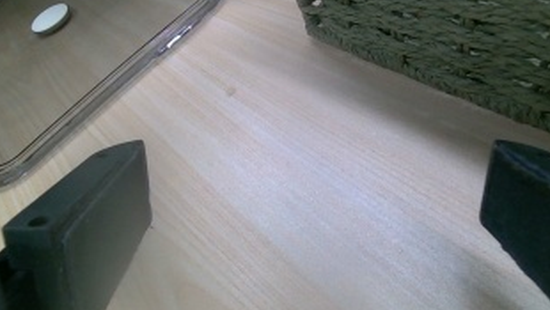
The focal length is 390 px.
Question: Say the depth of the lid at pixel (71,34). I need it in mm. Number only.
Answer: 304

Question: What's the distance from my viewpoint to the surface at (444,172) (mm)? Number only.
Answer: 141

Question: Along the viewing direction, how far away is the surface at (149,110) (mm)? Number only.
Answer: 220

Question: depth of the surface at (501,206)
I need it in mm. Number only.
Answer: 88

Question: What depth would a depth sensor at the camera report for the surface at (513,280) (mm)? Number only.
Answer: 116

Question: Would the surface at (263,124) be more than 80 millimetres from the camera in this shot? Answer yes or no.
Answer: yes

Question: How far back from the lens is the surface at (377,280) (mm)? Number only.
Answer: 130

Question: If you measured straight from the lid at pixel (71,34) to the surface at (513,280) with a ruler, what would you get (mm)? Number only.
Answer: 329

